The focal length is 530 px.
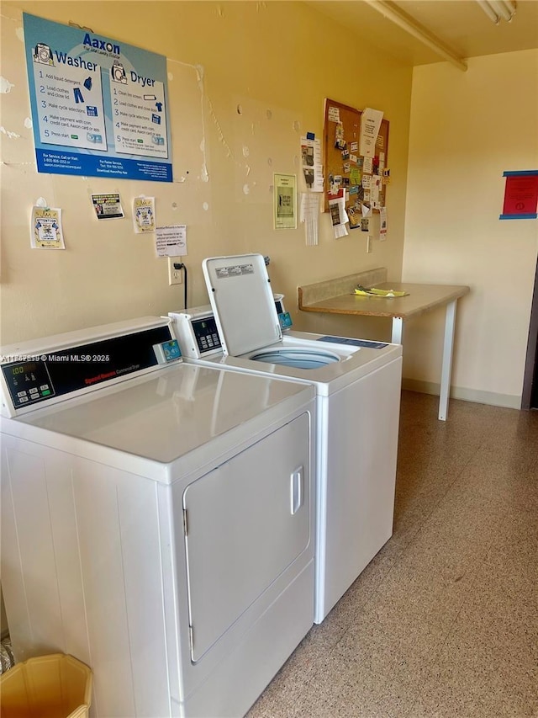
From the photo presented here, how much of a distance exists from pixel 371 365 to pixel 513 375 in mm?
2524

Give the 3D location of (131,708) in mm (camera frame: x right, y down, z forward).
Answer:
(-362, 919, 1387)

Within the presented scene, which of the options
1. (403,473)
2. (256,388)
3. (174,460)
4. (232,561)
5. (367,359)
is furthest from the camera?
(403,473)

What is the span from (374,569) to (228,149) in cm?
191

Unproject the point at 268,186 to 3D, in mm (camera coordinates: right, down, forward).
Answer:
(-2, -858, 2621)

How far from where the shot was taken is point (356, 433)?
6.15 ft

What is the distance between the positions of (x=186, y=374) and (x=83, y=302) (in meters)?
0.45

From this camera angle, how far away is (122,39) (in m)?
1.82

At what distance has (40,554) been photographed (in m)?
1.46

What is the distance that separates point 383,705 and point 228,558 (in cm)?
75

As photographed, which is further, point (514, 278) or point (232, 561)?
point (514, 278)

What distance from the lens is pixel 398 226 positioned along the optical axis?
406 cm

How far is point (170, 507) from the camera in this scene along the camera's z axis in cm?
114

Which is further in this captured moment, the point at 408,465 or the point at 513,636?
the point at 408,465

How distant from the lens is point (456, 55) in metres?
3.55

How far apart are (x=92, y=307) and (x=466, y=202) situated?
121 inches

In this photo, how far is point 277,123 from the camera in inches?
103

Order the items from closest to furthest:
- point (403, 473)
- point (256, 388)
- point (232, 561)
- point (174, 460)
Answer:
point (174, 460)
point (232, 561)
point (256, 388)
point (403, 473)

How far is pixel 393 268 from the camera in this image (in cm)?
412

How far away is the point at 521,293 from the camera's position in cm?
380

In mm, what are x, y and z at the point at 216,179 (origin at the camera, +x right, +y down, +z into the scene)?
(-230, -785, 2307)

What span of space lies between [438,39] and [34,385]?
10.5 feet

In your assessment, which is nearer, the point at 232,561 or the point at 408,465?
the point at 232,561
